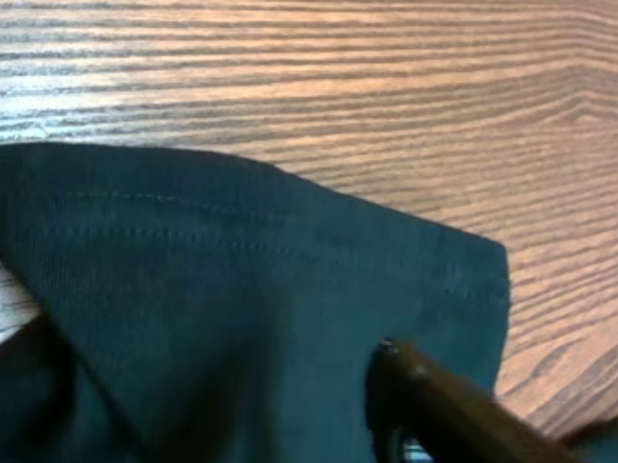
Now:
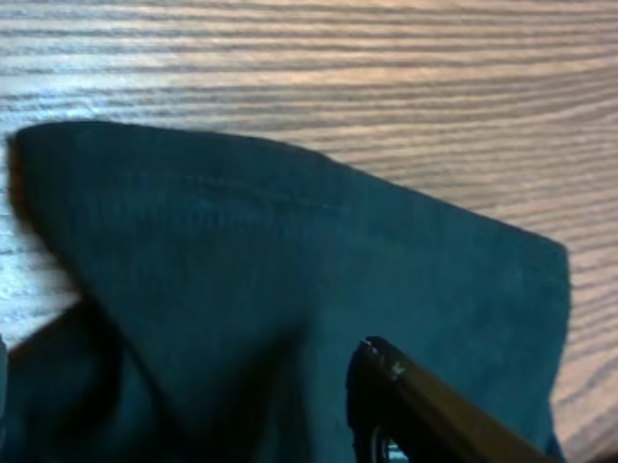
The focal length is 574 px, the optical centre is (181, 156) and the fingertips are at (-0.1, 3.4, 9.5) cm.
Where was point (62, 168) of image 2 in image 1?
[15, 189]
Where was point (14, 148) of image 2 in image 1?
out of view
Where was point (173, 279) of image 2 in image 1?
[125, 293]
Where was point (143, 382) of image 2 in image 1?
[97, 394]
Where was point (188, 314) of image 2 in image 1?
[145, 325]
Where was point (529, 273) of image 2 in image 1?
[470, 272]
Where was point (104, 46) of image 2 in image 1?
[56, 67]
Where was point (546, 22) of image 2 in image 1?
[486, 31]
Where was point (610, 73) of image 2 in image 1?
[546, 78]
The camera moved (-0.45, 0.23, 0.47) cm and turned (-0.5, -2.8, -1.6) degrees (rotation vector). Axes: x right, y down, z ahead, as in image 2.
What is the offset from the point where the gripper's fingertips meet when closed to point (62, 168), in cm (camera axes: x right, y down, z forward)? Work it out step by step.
Same point in image 1: (15, 189)
Lens distortion: small
Corrected for the turn = (15, 189) rotated by (0.5, 2.8, 1.6) degrees = (44, 179)
Parallax in x = 44 - 62 = -18 px
Pixels from centre = 44 - 181 = -137 px
Depth = (focal length · move right - pixels from centre · move ahead) / parallax = (574 · (-0.45) - (-137) · 0.47) / (-18) = (-258.3 - (-64.39)) / (-18) = -193.91 / (-18) = 10.8 cm
Right of the camera = (x - centre x) · depth / focal length = (62 - 181) · 10.8 / 574 = -2.2 cm
Down from the camera = (y - centre y) · depth / focal length = (168 - 156) · 10.8 / 574 = 0.2 cm
From the fingertips = (right, down, depth) - fingertips = (-2.2, 0.2, 10.8) - (-0.1, 3.4, 9.5) = (-2.1, -3.2, 1.3) cm
Between the fingers? no
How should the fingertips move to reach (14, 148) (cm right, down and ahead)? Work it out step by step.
Same point in image 1: out of view, so can't triangulate
Depth ≈ 11.7 cm
Right of the camera = (x - centre x) · depth / focal length = (14 - 181) · 11.7 / 574 = -3.4 cm
Down from the camera = (y - centre y) · depth / focal length = (148 - 156) · 11.7 / 574 = -0.2 cm
From the fingertips = (right, down, depth) - fingertips = (-3.4, -0.2, 11.7) - (-0.1, 3.4, 9.5) = (-3.3, -3.6, 2.2) cm
Between the fingers? no
